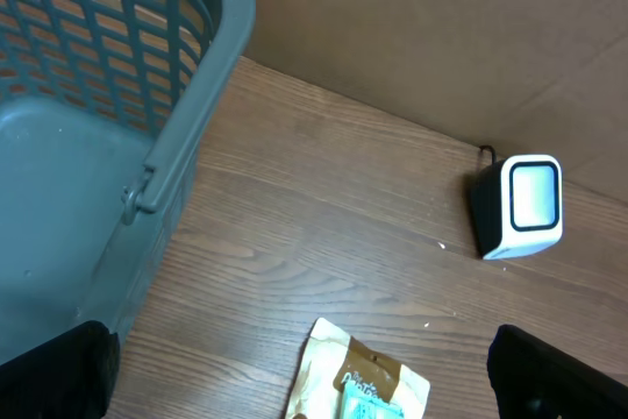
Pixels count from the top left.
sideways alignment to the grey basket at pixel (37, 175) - 0.281 m to the left
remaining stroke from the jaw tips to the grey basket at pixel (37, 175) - 0.313 m
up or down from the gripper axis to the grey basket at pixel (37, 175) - down
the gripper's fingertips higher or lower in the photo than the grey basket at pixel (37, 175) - lower
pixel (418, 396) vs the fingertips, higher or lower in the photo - lower
